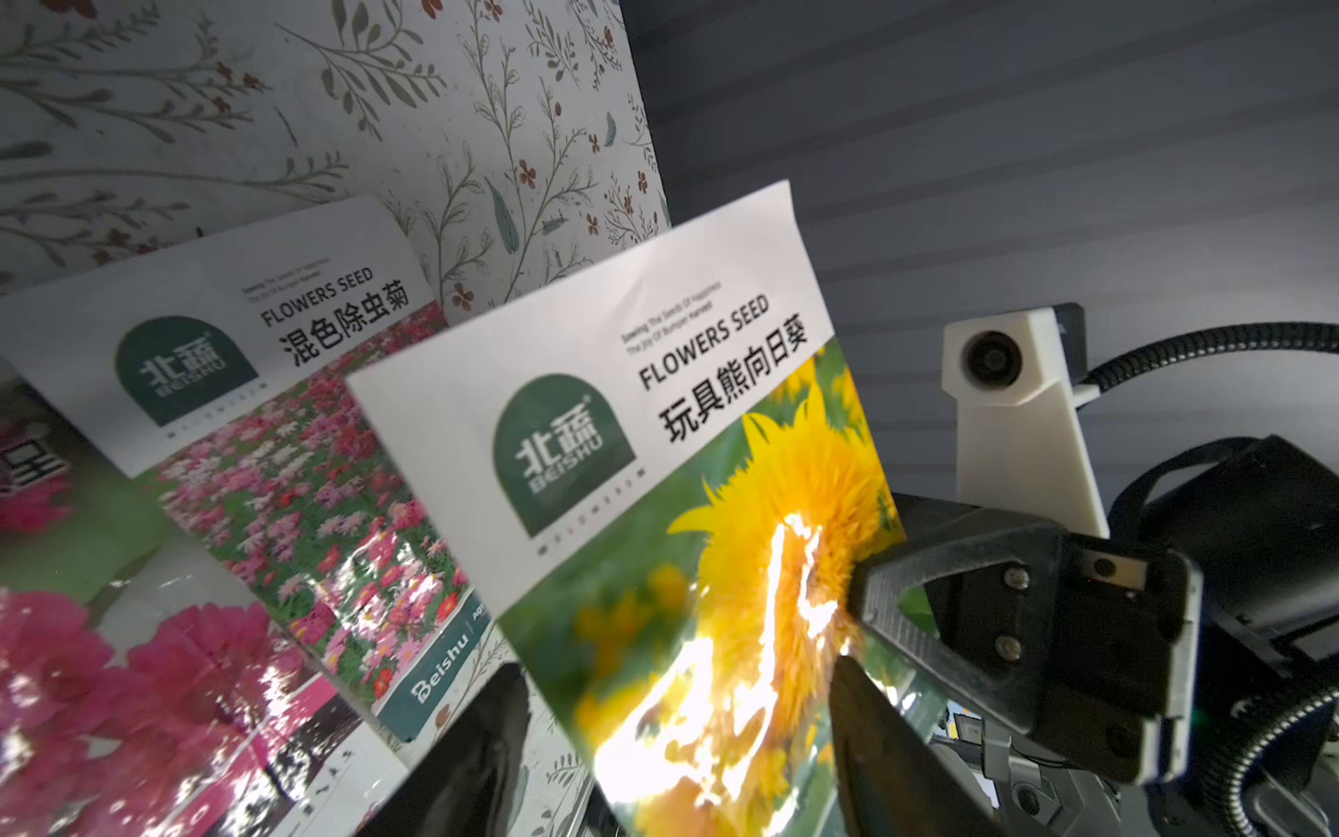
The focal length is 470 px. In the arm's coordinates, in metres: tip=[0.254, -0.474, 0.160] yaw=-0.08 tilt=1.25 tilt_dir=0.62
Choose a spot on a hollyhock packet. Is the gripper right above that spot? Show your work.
Hollyhock packet: at (174, 722)
Going straight down, the gripper lands at: (274, 623)
Offset right in the image ≈ -0.020 m
Offset up in the image ≈ -0.021 m
Image right, in the arm's axes = (cos(yaw), sin(yaw)) = (cos(-0.08), sin(-0.08)) = (0.997, -0.080)
Image up, in the arm's axes = (-sin(yaw), cos(yaw)) = (0.080, 0.997)
Move = offset right × image right + offset up × image up = -0.020 × (0.997, -0.080) + (-0.021) × (0.080, 0.997) = (-0.022, -0.019) m
Target = tip + move = (0.254, -0.474) + (-0.022, -0.019) = (0.232, -0.493) m
Distance to move = √((-0.022)² + (-0.019)²) = 0.029 m
Lined up (within 0.02 m)? 0.029 ≥ 0.02, so no
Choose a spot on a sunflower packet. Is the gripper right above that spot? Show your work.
Sunflower packet: at (625, 437)
Going straight down, the gripper lands at: (274, 623)
Offset right in the image ≈ -0.012 m (measured in the arm's xy plane; from this camera angle, the point appears right of the landing spot)
Offset up in the image ≈ 0.046 m
Image right, in the arm's axes = (cos(yaw), sin(yaw)) = (cos(-0.08), sin(-0.08)) = (0.997, -0.080)
Image up, in the arm's axes = (-sin(yaw), cos(yaw)) = (0.080, 0.997)
Move = offset right × image right + offset up × image up = -0.012 × (0.997, -0.080) + 0.046 × (0.080, 0.997) = (-0.008, 0.047) m
Target = tip + move = (0.254, -0.474) + (-0.008, 0.047) = (0.246, -0.427) m
Distance to move = √((-0.008)² + 0.047²) = 0.048 m
Lined up (within 0.02 m)? 0.048 ≥ 0.02, so no
